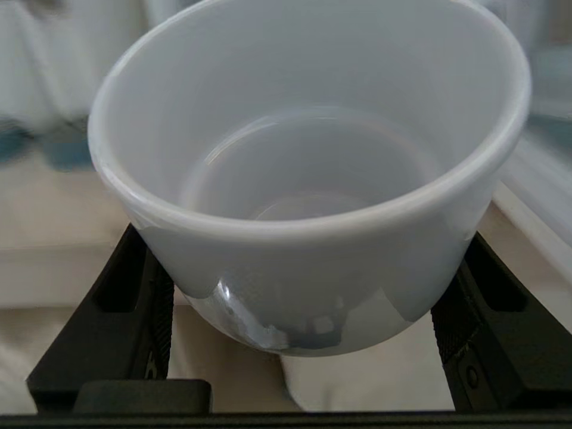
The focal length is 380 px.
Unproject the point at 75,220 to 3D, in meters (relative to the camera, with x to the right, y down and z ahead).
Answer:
(-0.255, 0.007, 0.456)

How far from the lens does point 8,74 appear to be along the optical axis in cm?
64.5

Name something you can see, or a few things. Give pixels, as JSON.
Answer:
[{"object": "plain white cup", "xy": [310, 179]}]

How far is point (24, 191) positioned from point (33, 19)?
26.5cm

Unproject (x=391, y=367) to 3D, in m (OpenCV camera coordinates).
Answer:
(0.177, 0.258, 0.665)

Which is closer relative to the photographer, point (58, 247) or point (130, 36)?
point (58, 247)

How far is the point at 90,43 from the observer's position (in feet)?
1.897

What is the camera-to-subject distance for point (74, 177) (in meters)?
0.556

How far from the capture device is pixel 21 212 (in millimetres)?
480

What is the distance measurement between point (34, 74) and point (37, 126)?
0.302 feet

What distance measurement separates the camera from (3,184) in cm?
55.2

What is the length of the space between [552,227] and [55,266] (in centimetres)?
49.4

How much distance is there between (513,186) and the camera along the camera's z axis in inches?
14.42

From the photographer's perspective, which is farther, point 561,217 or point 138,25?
point 138,25

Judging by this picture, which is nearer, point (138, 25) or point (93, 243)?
point (93, 243)

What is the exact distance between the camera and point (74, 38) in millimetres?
571

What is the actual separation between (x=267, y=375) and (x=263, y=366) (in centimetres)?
2.4

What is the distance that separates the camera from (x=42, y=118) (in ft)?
2.296
